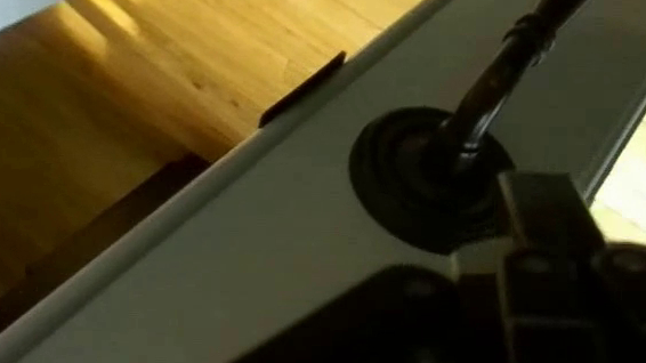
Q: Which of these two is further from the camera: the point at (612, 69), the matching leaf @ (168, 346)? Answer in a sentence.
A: Given the point at (612, 69) and the matching leaf @ (168, 346), the farther one from the lens is the point at (612, 69).
